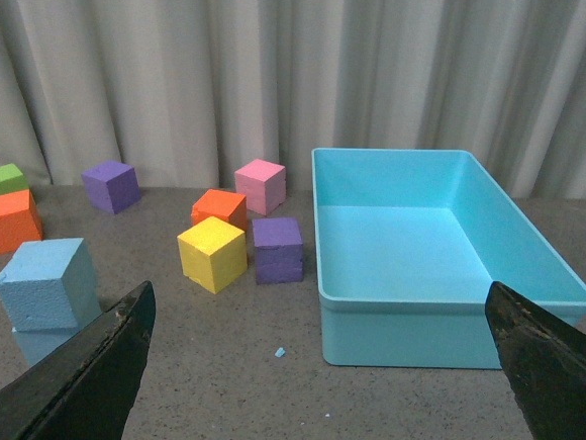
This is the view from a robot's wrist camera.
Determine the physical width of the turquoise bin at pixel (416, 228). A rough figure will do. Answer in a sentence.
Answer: Measured across, the turquoise bin at pixel (416, 228) comes to 28 cm.
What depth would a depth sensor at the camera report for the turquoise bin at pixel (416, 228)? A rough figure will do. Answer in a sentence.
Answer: From the viewpoint of this photo, the turquoise bin at pixel (416, 228) is 61 cm away.
